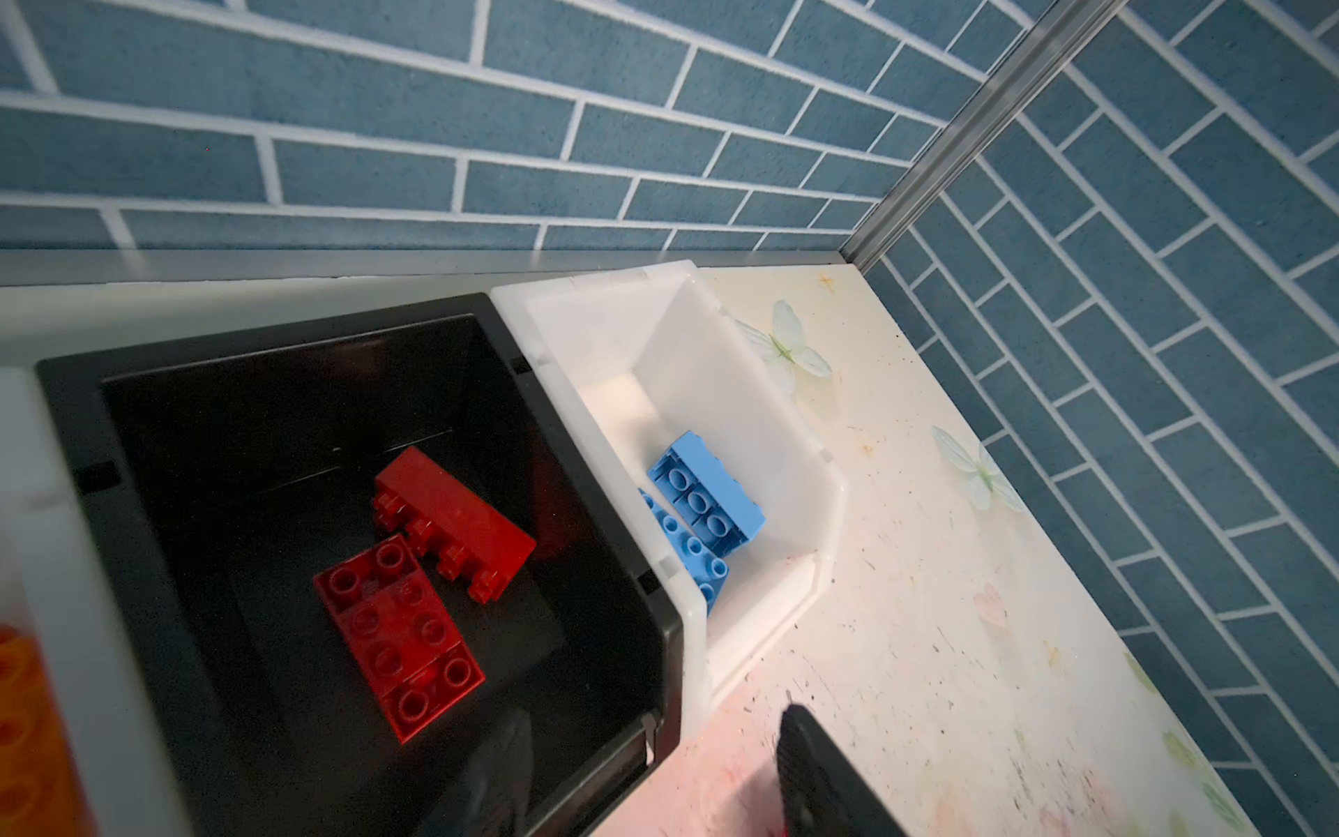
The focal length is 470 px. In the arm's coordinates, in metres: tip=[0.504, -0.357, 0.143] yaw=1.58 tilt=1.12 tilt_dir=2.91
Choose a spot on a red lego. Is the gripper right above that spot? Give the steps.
Red lego: pixel (425, 503)
Spot straight below the gripper: (518, 750)
Offset right in the picture: about -0.055 m
Offset up in the picture: about 0.075 m
Picture right, in the arm's axes = (cos(yaw), sin(yaw)) = (cos(1.58), sin(1.58)) = (-0.009, 1.000)
Picture up, in the arm's axes = (-sin(yaw), cos(yaw)) = (-1.000, -0.009)
Move = offset right * picture right + offset up * picture up = -0.055 * (-0.009, 1.000) + 0.075 * (-1.000, -0.009) = (-0.075, -0.056) m
Target = tip + move = (0.504, -0.357) + (-0.075, -0.056) = (0.429, -0.413) m
Length of the move = sqrt((-0.075)^2 + (-0.056)^2) = 0.094 m
Lined up (within 0.02 m)? 0.094 >= 0.02, so no
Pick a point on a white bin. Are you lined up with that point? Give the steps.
White bin: pixel (644, 364)
Spot straight below the gripper: (518, 750)
Offset right in the picture: about 0.044 m
Offset up in the picture: about 0.197 m
Picture right, in the arm's axes = (cos(yaw), sin(yaw)) = (cos(1.58), sin(1.58)) = (-0.009, 1.000)
Picture up, in the arm's axes = (-sin(yaw), cos(yaw)) = (-1.000, -0.009)
Move = offset right * picture right + offset up * picture up = 0.044 * (-0.009, 1.000) + 0.197 * (-1.000, -0.009) = (-0.197, 0.042) m
Target = tip + move = (0.504, -0.357) + (-0.197, 0.042) = (0.307, -0.315) m
Length of the move = sqrt((-0.197)^2 + 0.042^2) = 0.201 m
Lined up (within 0.02 m)? 0.201 >= 0.02, so no
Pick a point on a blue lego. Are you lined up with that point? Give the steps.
Blue lego: pixel (690, 475)
Spot straight below the gripper: (518, 750)
Offset right in the picture: about 0.069 m
Offset up in the picture: about 0.121 m
Picture right, in the arm's axes = (cos(yaw), sin(yaw)) = (cos(1.58), sin(1.58)) = (-0.009, 1.000)
Picture up, in the arm's axes = (-sin(yaw), cos(yaw)) = (-1.000, -0.009)
Move = offset right * picture right + offset up * picture up = 0.069 * (-0.009, 1.000) + 0.121 * (-1.000, -0.009) = (-0.122, 0.068) m
Target = tip + move = (0.504, -0.357) + (-0.122, 0.068) = (0.382, -0.289) m
Length of the move = sqrt((-0.122)^2 + 0.068^2) = 0.140 m
Lined up (within 0.02 m)? 0.140 >= 0.02, so no
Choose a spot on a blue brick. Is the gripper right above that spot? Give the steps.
Blue brick: pixel (188, 172)
Spot straight below the gripper: (518, 750)
Offset right in the picture: about -0.188 m
Offset up in the picture: about 0.208 m
Picture right, in the arm's axes = (cos(yaw), sin(yaw)) = (cos(1.58), sin(1.58)) = (-0.009, 1.000)
Picture up, in the arm's axes = (-sin(yaw), cos(yaw)) = (-1.000, -0.009)
Move = offset right * picture right + offset up * picture up = -0.188 * (-0.009, 1.000) + 0.208 * (-1.000, -0.009) = (-0.206, -0.190) m
Target = tip + move = (0.504, -0.357) + (-0.206, -0.190) = (0.298, -0.547) m
Length of the move = sqrt((-0.206)^2 + (-0.190)^2) = 0.280 m
Lined up (within 0.02 m)? 0.280 >= 0.02, so no
